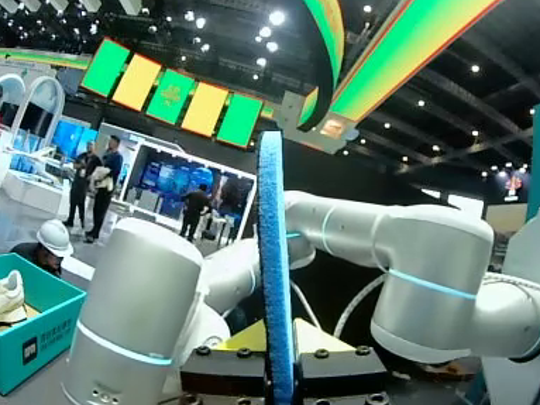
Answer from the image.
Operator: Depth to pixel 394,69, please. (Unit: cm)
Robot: Approximately 457.5 cm.
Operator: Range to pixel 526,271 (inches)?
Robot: 14.1 in.
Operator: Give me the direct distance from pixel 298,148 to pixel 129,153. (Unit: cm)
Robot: Close to 533.9 cm.
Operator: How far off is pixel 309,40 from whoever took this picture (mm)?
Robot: I'd estimate 4689 mm.
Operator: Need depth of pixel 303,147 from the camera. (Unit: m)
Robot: 2.285 m from the camera.
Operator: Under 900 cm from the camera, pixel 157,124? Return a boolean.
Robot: True
